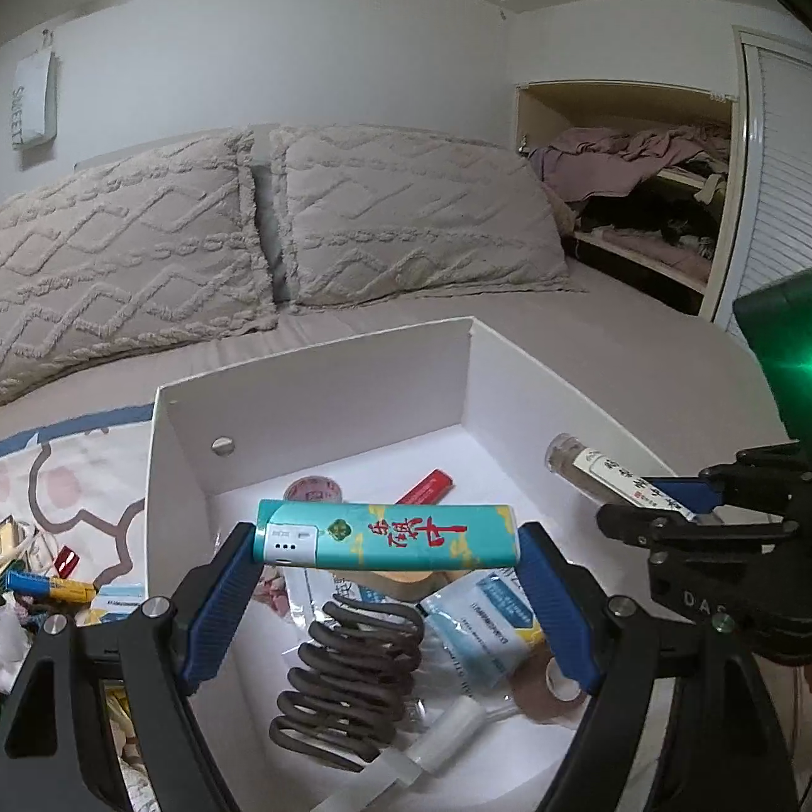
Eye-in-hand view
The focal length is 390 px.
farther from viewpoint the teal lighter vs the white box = the white box
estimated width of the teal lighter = 19 mm
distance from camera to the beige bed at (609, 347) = 565 mm
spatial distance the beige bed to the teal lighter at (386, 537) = 617 mm
